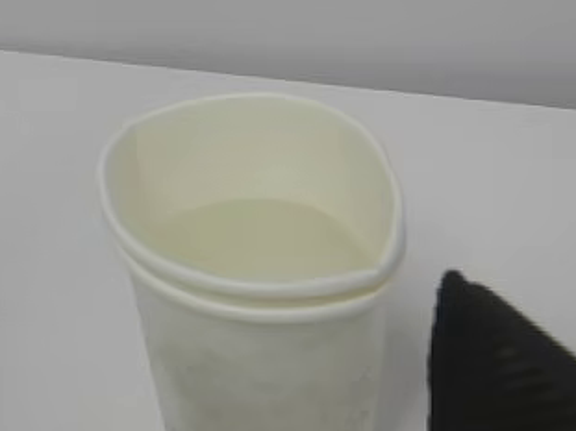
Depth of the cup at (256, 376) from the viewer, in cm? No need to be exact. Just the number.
19
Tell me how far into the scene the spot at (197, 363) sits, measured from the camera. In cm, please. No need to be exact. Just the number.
19
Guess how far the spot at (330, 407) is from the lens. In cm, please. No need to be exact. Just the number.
20
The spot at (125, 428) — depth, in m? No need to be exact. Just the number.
0.26
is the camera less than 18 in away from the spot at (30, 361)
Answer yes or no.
Yes.
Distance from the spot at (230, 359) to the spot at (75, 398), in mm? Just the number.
100
